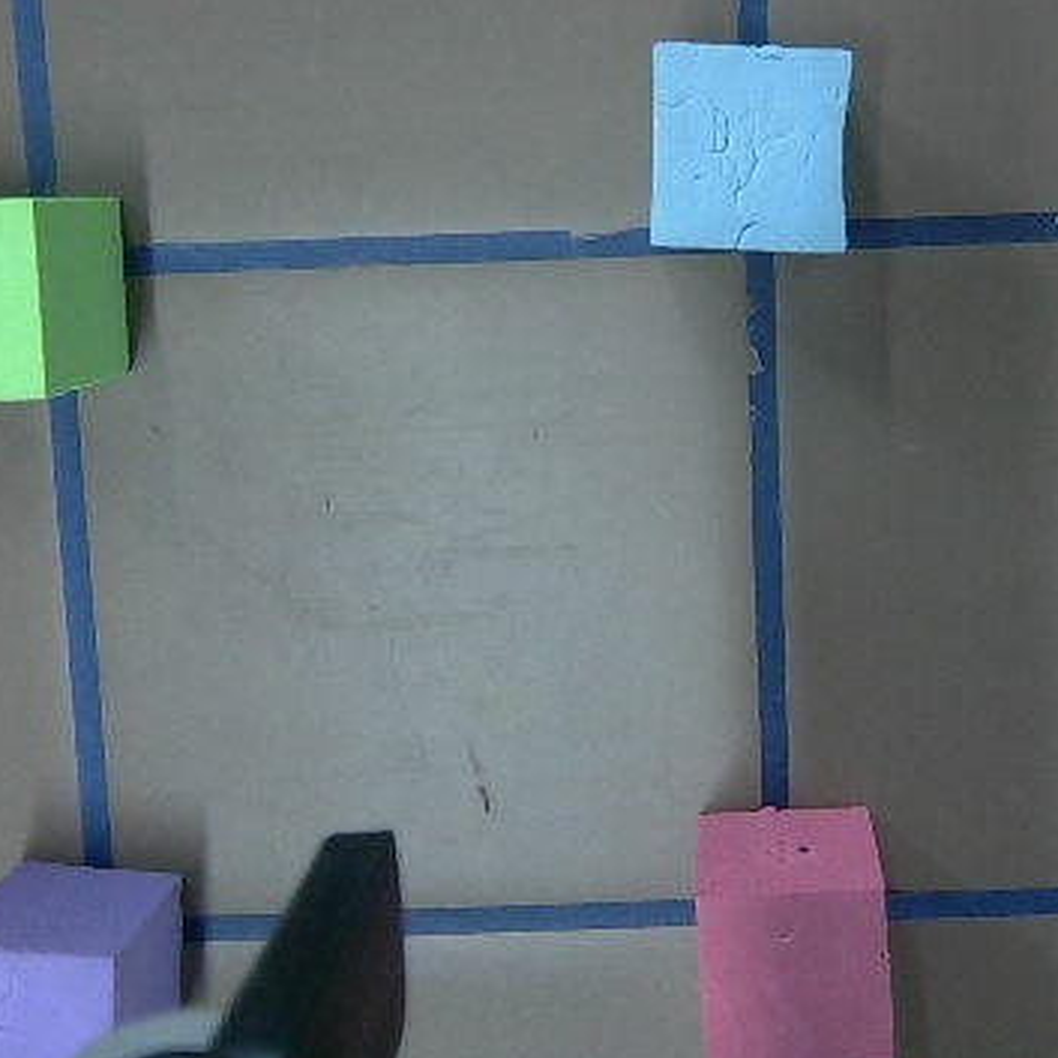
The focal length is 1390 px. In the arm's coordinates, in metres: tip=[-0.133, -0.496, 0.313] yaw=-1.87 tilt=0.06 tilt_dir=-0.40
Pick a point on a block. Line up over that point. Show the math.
Block: pixel (747, 118)
Where the gripper would land: (745, 471)
Error right in the picture: about 0.002 m
Error up in the picture: about 0.113 m
Picture right, in the arm's axes = (cos(yaw), sin(yaw)) = (cos(-1.87), sin(-1.87)) = (-0.295, -0.956)
Picture up, in the arm's axes = (-sin(yaw), cos(yaw)) = (0.956, -0.295)
Move = error right * picture right + error up * picture up = 0.002 * (-0.295, -0.956) + 0.113 * (0.956, -0.295) = (0.107, -0.035) m
New position = tip + move = (-0.133, -0.496) + (0.107, -0.035) = (-0.026, -0.531) m
Distance to move = sqrt(0.107^2 + (-0.035)^2) = 0.113 m
Lined up before the move (within 0.02 m)? 0.113 >= 0.02, so no
